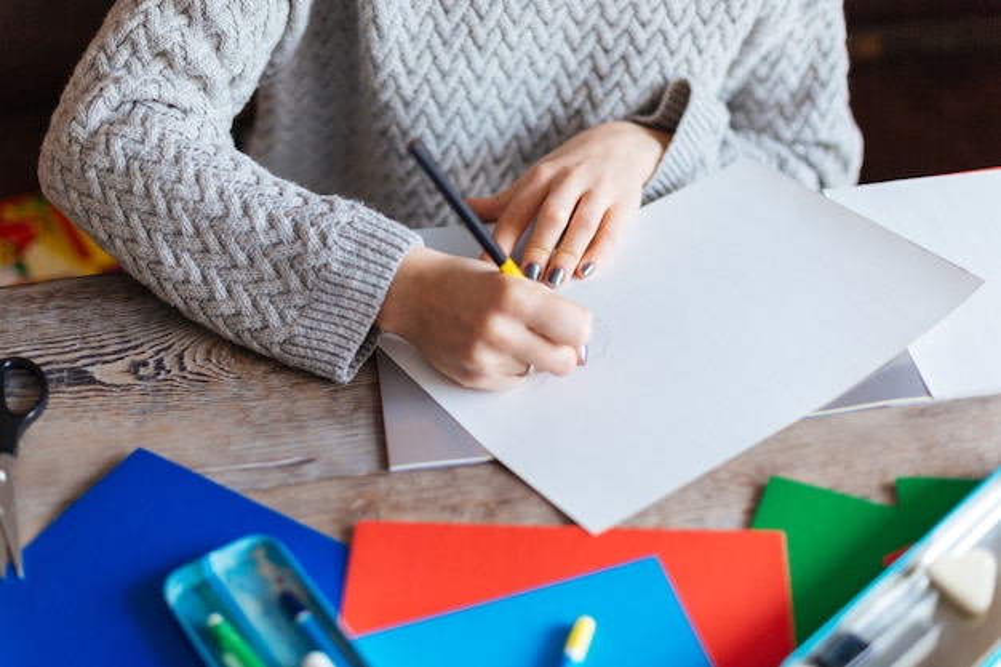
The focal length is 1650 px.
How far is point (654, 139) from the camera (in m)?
1.36
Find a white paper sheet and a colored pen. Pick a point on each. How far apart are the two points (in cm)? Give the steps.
White paper sheet: at (704, 339), depth ≈ 114.5 cm
Colored pen: at (462, 208), depth ≈ 118.1 cm
Gap across the image ≈ 19.3 cm
Depth gap = 118.1 − 114.5 = 3.6 cm
Distance = √(gap across the image² + depth gap²) = √(19.3² + 3.6²) = 19.6 cm
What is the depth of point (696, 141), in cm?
134.6
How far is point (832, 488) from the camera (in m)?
1.05
